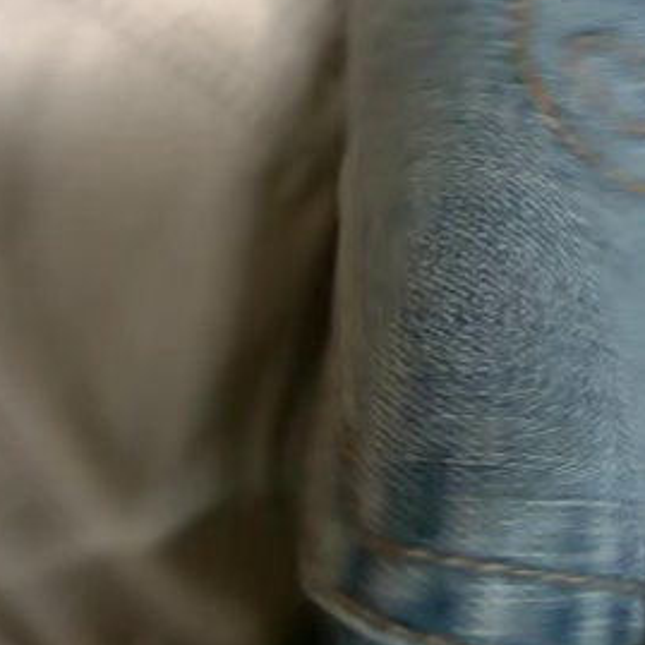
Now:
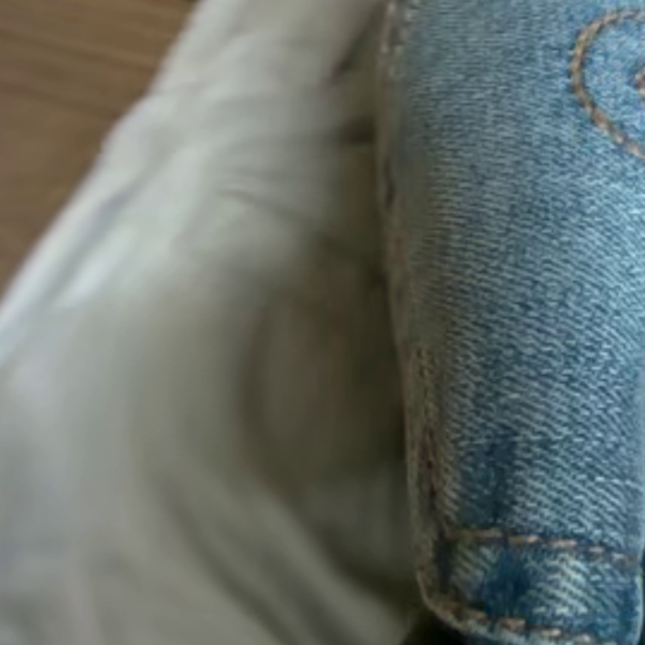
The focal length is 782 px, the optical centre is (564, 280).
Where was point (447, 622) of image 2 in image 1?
on the gripper
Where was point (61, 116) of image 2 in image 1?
out of view
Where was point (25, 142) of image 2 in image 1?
out of view
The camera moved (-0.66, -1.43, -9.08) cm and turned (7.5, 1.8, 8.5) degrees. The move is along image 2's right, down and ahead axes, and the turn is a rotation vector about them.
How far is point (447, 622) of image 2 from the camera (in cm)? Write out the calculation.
Match in image 1: it moves with the camera, so can't triangulate
Estimated depth ≈ 6.6 cm
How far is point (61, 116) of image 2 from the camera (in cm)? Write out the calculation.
Match in image 1: out of view, so can't triangulate
Estimated depth ≈ 24.5 cm
